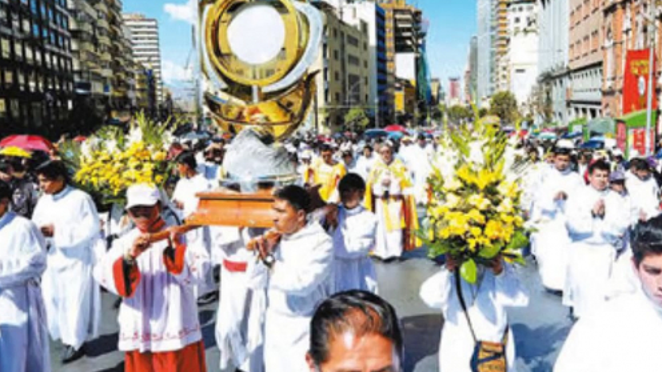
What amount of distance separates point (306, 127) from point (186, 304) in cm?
5546

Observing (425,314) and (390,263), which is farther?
(390,263)

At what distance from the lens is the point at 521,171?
161 inches

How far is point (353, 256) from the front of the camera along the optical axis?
540 cm

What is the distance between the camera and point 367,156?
43.6 feet

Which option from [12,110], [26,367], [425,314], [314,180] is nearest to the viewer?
[26,367]

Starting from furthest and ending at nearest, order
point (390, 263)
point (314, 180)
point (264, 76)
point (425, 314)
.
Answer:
point (314, 180), point (390, 263), point (425, 314), point (264, 76)

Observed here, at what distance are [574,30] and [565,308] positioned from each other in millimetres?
46178

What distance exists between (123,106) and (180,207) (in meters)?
79.1

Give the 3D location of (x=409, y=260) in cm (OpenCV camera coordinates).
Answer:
(138, 132, 982)

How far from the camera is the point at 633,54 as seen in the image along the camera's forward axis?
57.1 ft

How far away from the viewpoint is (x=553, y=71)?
56.4 m

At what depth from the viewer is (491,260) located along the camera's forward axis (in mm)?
3852

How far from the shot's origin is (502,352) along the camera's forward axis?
3829 mm

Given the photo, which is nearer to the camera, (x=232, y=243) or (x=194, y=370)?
(x=194, y=370)

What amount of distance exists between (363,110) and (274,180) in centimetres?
7016

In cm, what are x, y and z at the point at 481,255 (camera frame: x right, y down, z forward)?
(103, 47, 377)

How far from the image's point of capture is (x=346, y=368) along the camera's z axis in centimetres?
159

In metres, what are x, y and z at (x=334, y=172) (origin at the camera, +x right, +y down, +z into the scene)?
(0.08, -0.27, 11.23)

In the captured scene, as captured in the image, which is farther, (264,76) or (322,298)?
(264,76)

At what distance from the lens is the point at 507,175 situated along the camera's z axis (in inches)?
156

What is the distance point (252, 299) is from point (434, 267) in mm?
4750

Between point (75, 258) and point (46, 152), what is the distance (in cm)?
822
